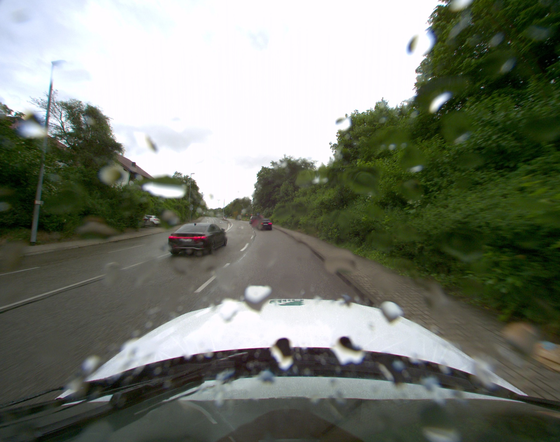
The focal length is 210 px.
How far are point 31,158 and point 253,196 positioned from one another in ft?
170

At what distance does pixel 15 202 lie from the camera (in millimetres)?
10843

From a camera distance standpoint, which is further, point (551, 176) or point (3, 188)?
point (3, 188)

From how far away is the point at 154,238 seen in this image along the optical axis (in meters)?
7.89

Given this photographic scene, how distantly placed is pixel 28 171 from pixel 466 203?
1872 centimetres

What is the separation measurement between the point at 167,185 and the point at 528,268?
173ft

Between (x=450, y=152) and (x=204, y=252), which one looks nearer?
(x=450, y=152)

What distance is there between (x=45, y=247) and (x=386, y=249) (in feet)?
54.1

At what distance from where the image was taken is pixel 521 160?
474cm

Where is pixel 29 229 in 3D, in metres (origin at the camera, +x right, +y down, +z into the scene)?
(-13.98, 0.52, 11.49)

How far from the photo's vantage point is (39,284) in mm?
5180

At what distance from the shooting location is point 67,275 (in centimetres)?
597

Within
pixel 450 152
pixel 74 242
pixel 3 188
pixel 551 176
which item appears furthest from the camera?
pixel 74 242

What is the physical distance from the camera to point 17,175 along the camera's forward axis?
1067 cm

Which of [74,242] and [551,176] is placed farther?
[74,242]

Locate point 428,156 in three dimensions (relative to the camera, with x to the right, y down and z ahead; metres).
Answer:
(4.70, -2.05, 6.84)

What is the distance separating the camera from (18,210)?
1092 centimetres

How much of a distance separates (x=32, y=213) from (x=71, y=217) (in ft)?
7.16

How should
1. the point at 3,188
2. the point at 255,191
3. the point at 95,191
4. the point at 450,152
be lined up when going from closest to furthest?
the point at 450,152 → the point at 3,188 → the point at 95,191 → the point at 255,191

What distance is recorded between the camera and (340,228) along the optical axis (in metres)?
11.3

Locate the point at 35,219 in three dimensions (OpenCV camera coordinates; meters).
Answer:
(-13.46, 0.00, 11.35)

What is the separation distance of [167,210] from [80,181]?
13.8 meters

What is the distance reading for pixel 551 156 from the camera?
443 centimetres
